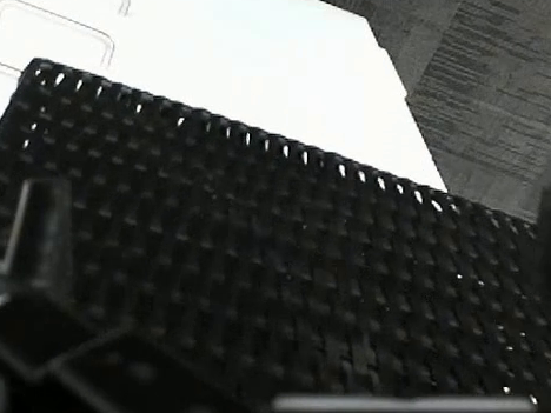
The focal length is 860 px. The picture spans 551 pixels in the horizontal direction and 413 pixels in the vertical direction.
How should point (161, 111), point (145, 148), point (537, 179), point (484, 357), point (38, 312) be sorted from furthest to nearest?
point (537, 179) > point (161, 111) > point (145, 148) > point (484, 357) > point (38, 312)

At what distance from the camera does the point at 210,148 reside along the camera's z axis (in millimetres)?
409

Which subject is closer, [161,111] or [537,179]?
[161,111]

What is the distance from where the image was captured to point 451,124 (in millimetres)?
1488

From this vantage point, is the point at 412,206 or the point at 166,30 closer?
the point at 412,206

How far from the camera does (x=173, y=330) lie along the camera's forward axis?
0.960 feet

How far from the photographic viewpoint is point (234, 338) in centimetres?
30.3

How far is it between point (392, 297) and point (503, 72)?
3.794 ft

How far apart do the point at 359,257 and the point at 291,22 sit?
75.3cm

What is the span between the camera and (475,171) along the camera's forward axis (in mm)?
1534

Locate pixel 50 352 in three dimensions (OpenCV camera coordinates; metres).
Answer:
(-0.027, 0.017, 0.102)

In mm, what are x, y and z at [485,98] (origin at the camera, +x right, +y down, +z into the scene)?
(336, -180, 1467)

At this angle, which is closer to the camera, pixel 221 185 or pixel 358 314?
pixel 358 314

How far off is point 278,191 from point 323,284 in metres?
0.06

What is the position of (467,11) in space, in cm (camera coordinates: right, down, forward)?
(29.6, -30.8, 139.0)

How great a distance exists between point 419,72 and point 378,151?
639 millimetres

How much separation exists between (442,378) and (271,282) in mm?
69

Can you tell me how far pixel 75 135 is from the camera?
0.37 metres

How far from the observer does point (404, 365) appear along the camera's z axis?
329 mm

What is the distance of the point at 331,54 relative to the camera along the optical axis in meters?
1.04

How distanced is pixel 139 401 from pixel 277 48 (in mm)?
907

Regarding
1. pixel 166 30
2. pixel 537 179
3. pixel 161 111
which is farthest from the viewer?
pixel 537 179

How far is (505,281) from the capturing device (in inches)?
16.21
